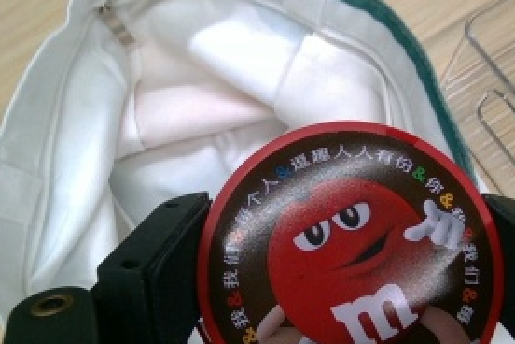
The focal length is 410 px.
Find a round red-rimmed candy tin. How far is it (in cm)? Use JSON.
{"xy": [351, 273], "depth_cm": 8.1}
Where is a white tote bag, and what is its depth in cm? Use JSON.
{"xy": [170, 81], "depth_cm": 26.8}
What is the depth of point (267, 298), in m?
0.081
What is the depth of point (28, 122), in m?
0.200
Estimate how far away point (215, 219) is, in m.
0.084
